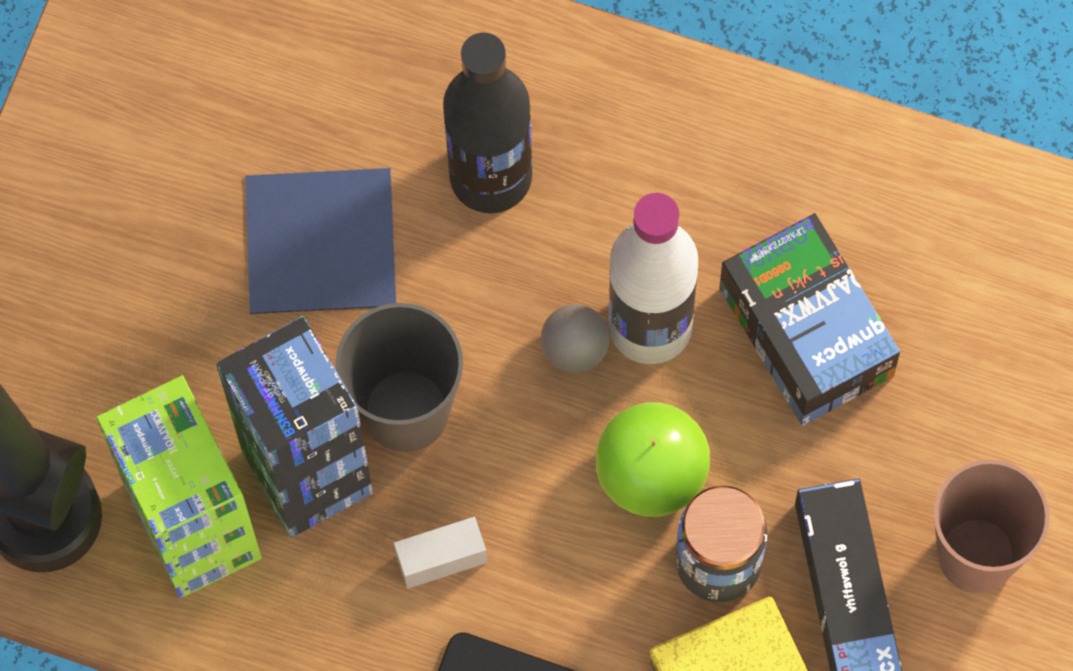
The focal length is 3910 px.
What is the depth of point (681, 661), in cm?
268.5
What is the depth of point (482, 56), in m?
2.604
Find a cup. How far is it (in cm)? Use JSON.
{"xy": [401, 373], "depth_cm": 277.4}
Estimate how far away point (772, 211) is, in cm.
281.3
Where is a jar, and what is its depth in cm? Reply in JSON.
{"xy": [721, 543], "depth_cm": 263.6}
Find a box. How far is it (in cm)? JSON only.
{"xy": [808, 319], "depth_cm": 272.5}
